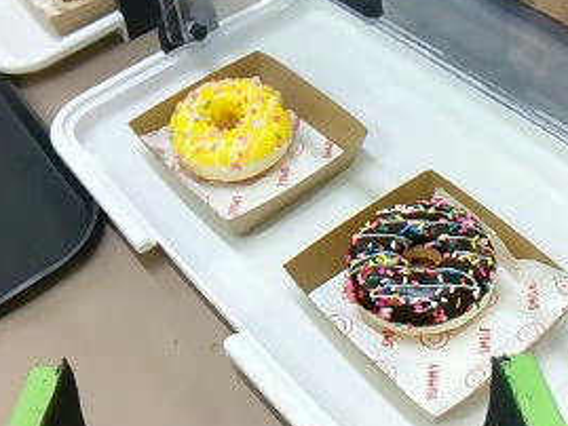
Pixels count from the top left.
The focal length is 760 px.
Question: Is the donut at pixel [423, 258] narrow enough for a parallel gripper with a 3.8cm stroke?
Answer: No

Question: Does the donut need to be pushed right or left to be horizontally centred in the photo?
Answer: left

